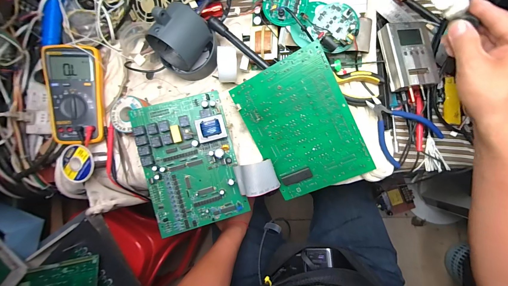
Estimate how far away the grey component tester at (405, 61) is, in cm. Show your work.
Opposite edges: (400, 22), (415, 85)
Physical size across the view ≈ 10.3 cm
Size in pixels = √((415 - 400)² + (85 - 22)²) = 65 px
Focal length ≈ 230 px
Depth = focal length · physical size / size in pixels = 230 · 10.3 / 65 = 36.4 cm
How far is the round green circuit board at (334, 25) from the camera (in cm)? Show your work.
Opposite edges: (334, 2), (334, 53)
Physical size across the view ≈ 8.0 cm
Size in pixels = 53 - 2 = 51 px
Depth = focal length · physical size / size in pixels = 230 · 8.0 / 51 = 36.1 cm
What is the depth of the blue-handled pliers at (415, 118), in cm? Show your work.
Opposite edges: (366, 101), (443, 136)
Physical size across the view ≈ 13.8 cm
Size in pixels = √((443 - 366)² + (136 - 101)²) = 85 px
Depth = focal length · physical size / size in pixels = 230 · 13.8 / 85 = 37.3 cm
